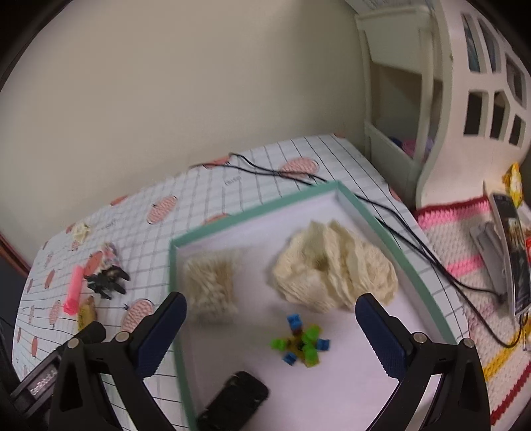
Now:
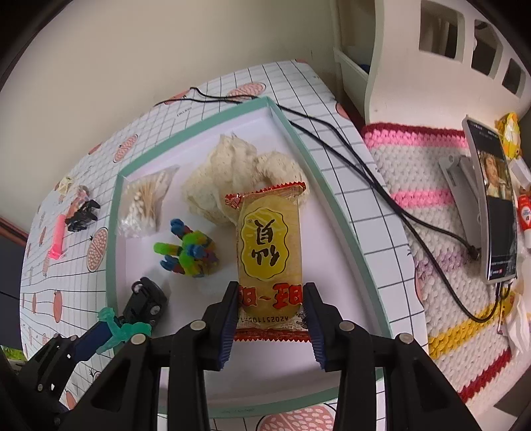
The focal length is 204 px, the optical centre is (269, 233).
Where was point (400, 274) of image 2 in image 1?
[459, 330]
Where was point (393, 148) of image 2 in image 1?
[439, 227]
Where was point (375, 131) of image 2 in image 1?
[426, 214]
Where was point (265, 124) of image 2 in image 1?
[335, 208]
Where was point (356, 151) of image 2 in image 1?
[416, 234]
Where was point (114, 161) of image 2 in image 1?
[149, 222]
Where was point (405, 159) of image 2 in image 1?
[448, 235]
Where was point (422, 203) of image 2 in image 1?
[464, 271]
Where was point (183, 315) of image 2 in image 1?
[283, 402]
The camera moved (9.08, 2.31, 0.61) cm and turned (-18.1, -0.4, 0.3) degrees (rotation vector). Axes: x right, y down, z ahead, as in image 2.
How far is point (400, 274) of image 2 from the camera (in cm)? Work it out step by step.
In image 1: (459, 330)
Lens distortion: too large to triangulate
Depth by eye ~ 13.8 cm
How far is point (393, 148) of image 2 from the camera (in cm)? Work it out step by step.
In image 1: (439, 227)
Lens distortion: too large to triangulate
Depth by eye ~ 18.2 cm
